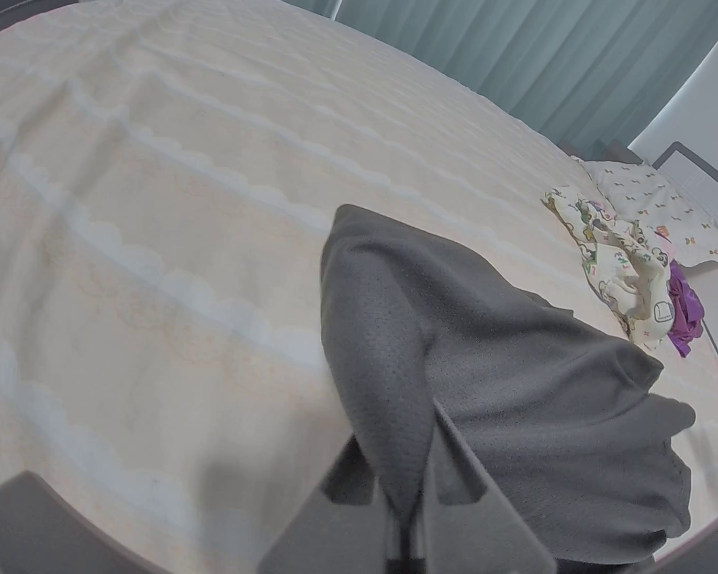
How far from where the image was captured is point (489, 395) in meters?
0.118

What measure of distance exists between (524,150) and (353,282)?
26.22 inches

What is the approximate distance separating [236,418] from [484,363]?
11.4 centimetres

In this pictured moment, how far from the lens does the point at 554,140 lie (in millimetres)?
1156

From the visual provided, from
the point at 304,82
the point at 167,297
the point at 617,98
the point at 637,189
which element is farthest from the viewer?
the point at 617,98

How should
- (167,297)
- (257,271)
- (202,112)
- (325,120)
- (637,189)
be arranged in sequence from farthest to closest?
(637,189)
(325,120)
(202,112)
(257,271)
(167,297)

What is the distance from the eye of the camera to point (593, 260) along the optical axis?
0.258m

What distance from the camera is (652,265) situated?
0.207 meters

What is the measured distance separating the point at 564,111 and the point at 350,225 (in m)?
1.661

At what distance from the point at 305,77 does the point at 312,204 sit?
0.252 m

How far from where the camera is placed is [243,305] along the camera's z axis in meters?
0.121

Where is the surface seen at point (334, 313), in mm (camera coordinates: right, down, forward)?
(-10, 11, 112)

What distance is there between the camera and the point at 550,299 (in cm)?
20.6

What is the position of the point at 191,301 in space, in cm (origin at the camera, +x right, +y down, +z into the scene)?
(-7.4, 0.8, 11.3)

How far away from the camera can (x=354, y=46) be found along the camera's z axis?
536 mm

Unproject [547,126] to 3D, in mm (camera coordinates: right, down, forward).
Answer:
(1022, -881, 1110)

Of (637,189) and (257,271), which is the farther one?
(637,189)

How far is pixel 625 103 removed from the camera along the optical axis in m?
0.828

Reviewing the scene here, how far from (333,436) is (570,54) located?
1.702 metres

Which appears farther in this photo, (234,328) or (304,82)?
(304,82)

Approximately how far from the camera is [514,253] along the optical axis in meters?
0.226

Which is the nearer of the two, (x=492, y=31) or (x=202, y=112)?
(x=202, y=112)

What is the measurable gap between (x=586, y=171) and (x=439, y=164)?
1.126 meters
